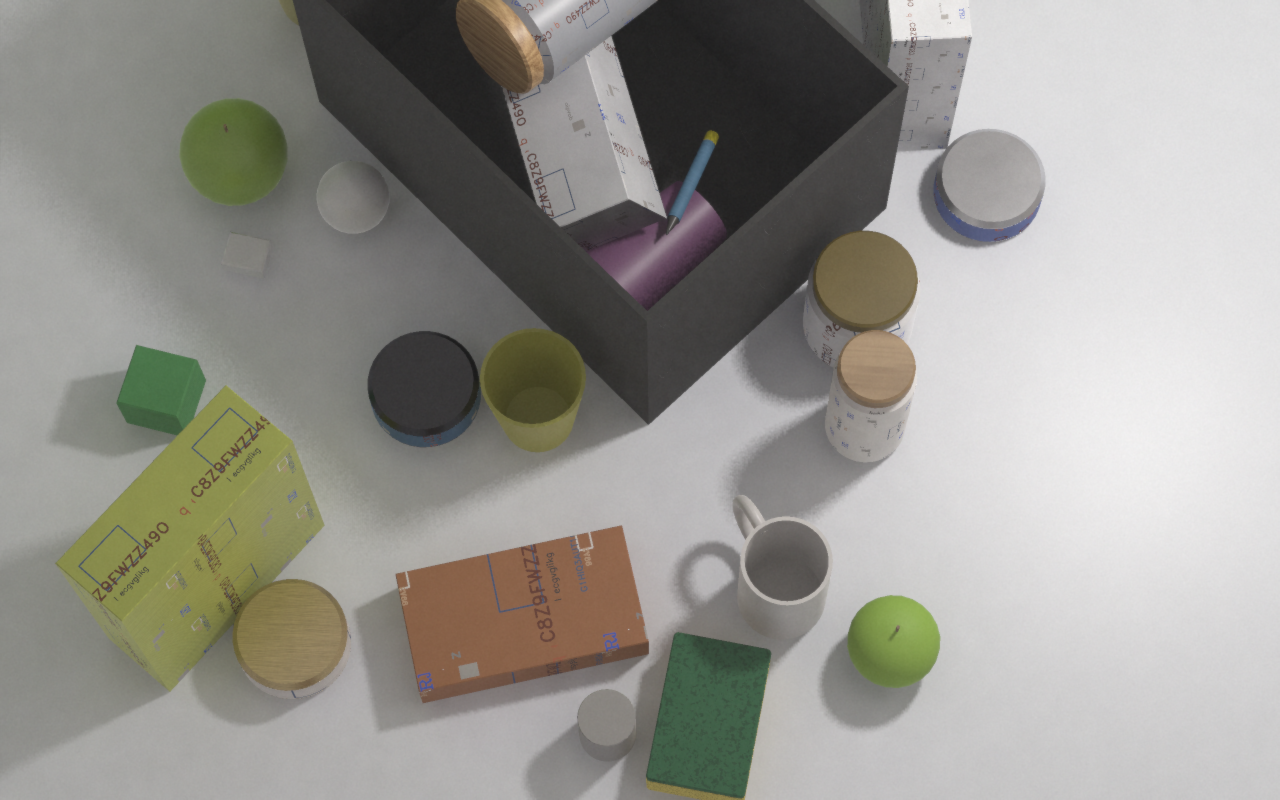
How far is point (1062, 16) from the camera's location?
2.307 metres

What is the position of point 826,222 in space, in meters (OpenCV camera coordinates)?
(0.140, -0.133, 2.148)

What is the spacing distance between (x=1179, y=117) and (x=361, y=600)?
0.752m

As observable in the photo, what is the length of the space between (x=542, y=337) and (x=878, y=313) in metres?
0.250

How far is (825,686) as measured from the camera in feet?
6.966

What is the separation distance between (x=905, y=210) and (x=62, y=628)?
0.726 meters

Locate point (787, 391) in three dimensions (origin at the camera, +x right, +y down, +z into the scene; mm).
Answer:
(114, -7, 2201)

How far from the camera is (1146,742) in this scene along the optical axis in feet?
6.913

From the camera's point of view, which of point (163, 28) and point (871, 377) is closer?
point (871, 377)

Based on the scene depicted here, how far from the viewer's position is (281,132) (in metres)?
2.222

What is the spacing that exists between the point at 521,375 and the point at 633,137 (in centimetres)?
20.1

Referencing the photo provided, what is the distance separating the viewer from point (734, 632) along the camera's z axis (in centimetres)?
213.8

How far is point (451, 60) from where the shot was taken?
2295 millimetres

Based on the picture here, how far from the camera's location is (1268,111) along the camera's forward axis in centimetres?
227.7

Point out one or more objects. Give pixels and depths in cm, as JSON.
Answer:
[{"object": "cylinder", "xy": [607, 725], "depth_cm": 206.2}, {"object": "ball", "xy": [353, 197], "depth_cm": 219.9}]

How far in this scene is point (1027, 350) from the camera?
7.254 ft

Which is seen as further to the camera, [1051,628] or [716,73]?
[716,73]

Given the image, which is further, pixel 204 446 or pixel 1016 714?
pixel 1016 714
